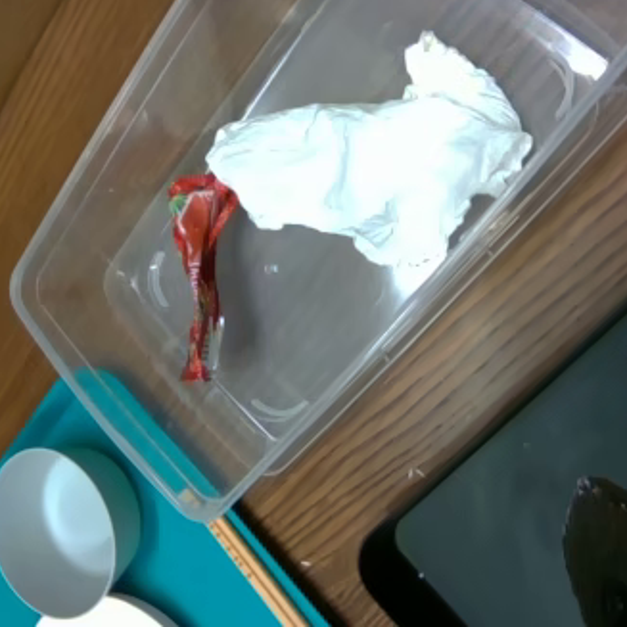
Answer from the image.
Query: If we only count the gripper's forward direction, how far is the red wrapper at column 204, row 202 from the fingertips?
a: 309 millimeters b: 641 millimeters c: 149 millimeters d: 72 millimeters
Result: a
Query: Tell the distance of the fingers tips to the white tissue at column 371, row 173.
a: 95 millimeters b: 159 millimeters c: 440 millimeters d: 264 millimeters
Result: d
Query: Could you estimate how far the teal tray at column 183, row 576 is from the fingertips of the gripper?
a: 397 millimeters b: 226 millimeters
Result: a
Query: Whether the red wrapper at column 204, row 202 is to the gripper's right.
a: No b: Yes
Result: a
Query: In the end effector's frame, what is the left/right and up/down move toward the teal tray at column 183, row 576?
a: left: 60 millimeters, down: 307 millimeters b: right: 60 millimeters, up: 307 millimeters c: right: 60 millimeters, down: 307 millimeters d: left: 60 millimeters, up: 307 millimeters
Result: a
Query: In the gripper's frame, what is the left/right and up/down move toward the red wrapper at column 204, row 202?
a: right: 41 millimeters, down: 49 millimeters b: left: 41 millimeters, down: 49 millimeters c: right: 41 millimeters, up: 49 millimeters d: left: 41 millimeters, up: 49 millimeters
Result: b
